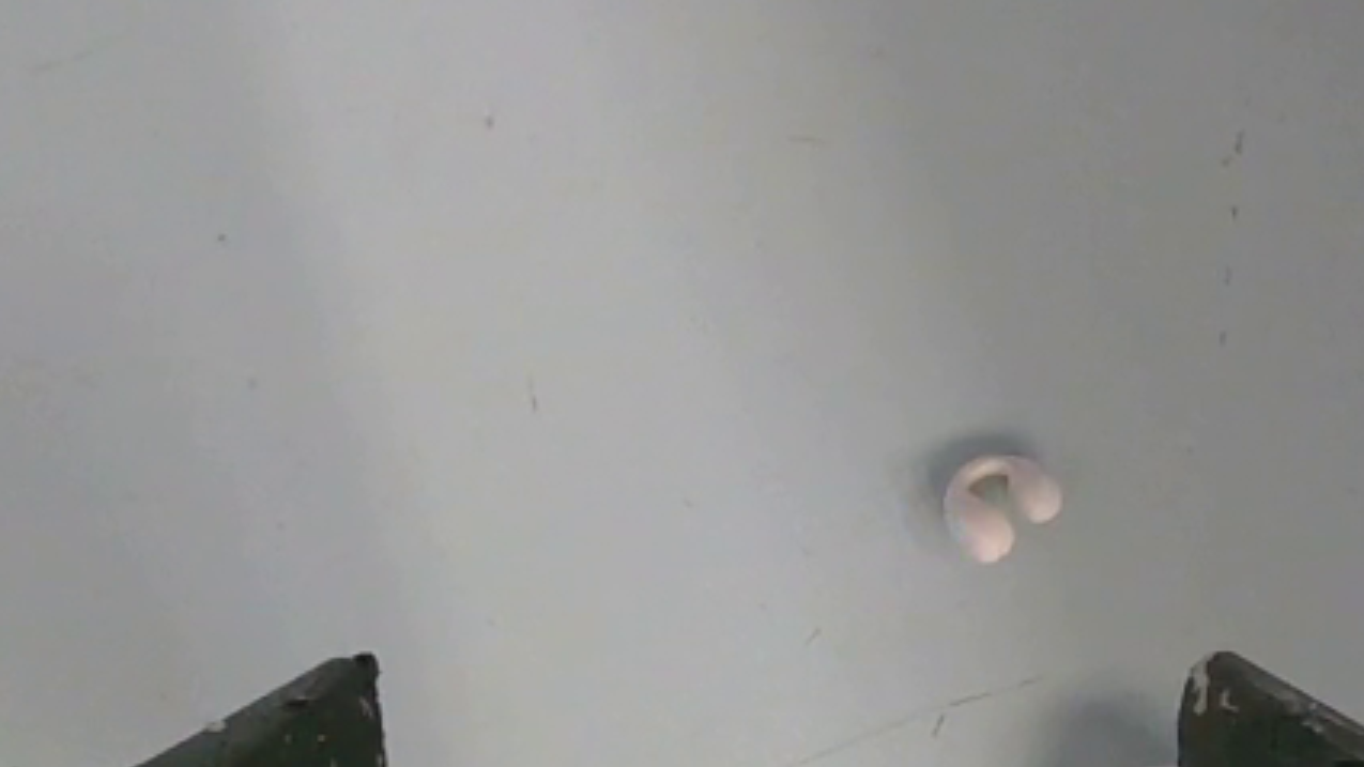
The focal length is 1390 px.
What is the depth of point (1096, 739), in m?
0.339
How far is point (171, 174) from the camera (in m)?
0.337
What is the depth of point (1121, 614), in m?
0.337
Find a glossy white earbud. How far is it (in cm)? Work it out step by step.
Position in the image: (974, 511)
Endpoints: (952, 535), (1038, 468)
Size in the image = sqrt((1038 - 952)^2 + (535 - 468)^2) = 109 px
Real size ≈ 2.6 cm
Distance = focal length * real size / size in the image = 1390 * 2.6 / 109 = 33.2 cm
